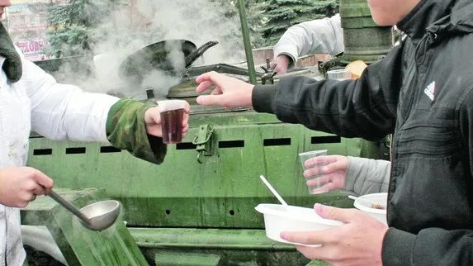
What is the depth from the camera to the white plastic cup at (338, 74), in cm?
354.7
